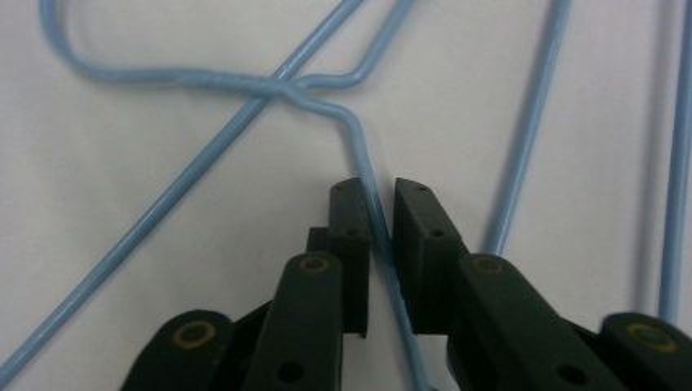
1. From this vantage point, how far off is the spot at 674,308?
around 10.7 centimeters
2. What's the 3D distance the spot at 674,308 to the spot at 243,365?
around 12.6 centimeters
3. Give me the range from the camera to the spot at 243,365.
around 6.2 centimeters
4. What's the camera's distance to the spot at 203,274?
around 10.8 centimeters
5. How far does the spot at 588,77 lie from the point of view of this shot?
around 11.2 centimeters
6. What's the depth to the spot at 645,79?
around 11.2 centimeters
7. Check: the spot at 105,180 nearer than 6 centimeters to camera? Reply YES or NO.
NO
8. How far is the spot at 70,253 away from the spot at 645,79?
around 18.8 centimeters
